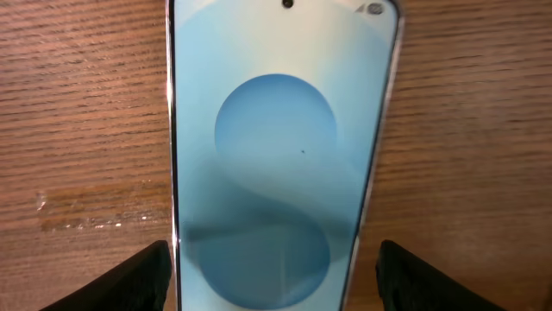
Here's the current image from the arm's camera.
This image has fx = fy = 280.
Measure how far the phone at pixel <282, 64> is from the gripper's fingertips. (in centimeters)
Answer: 6.4
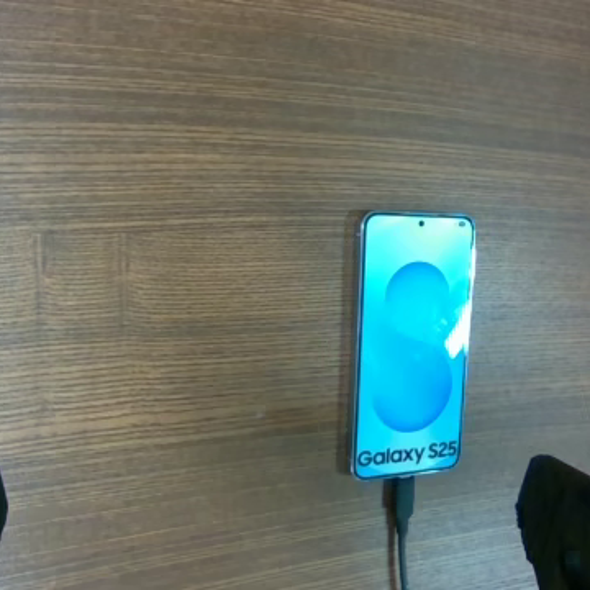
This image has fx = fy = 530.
Measure how far the phone at pixel <417, 245> is from the gripper's fingertips. (in centimeters)
Answer: 21.8
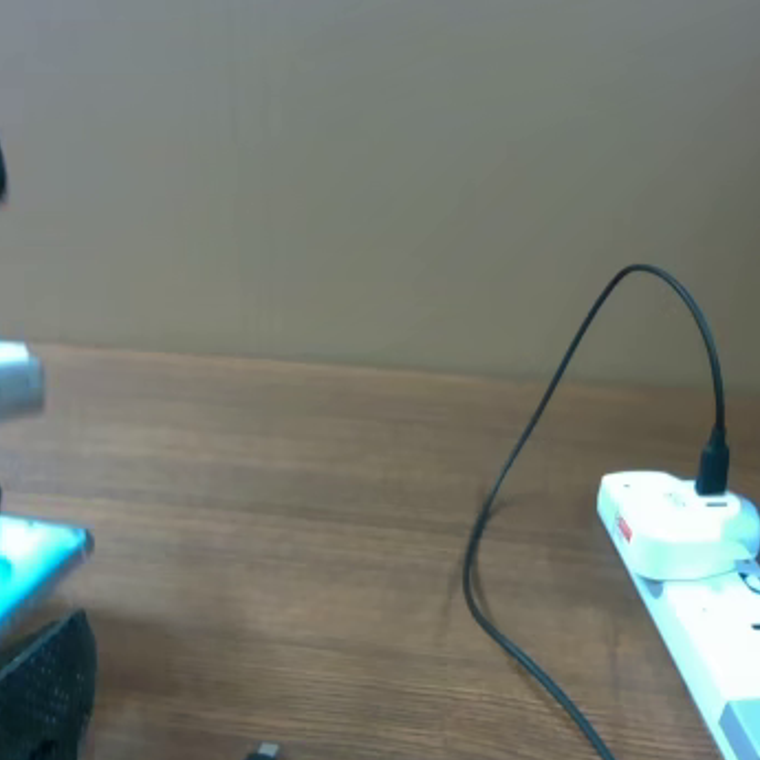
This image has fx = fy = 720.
Measure how far the white adapter at pixel <684, 536> is from the gripper's fingertips. (in centimeters)
Answer: 28.8
